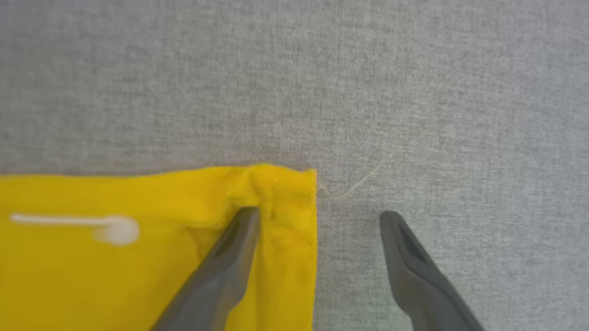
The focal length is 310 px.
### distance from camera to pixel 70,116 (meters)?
0.089

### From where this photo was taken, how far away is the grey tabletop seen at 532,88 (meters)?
0.118

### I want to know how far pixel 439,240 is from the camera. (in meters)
0.108

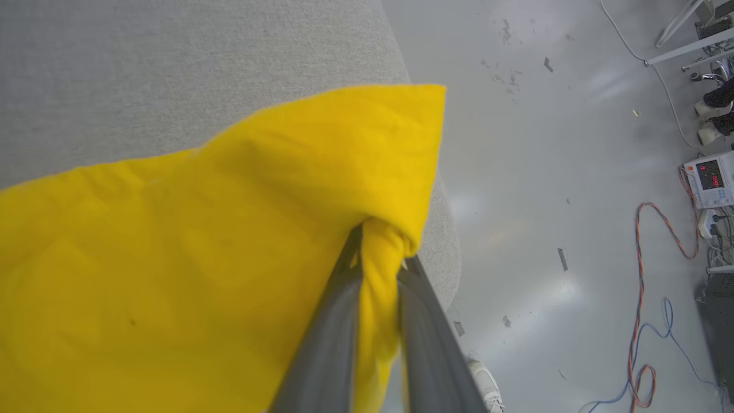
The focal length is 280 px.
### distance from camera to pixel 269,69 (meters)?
0.206

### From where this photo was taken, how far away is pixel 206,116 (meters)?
0.182

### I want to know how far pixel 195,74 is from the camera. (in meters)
0.183

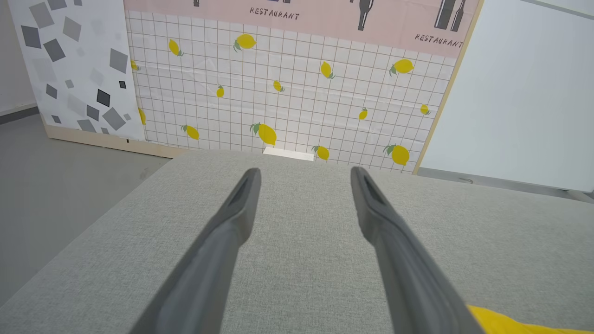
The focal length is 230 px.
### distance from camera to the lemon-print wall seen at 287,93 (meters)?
0.887

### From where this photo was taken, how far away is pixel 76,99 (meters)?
0.954

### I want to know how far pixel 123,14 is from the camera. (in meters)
0.788

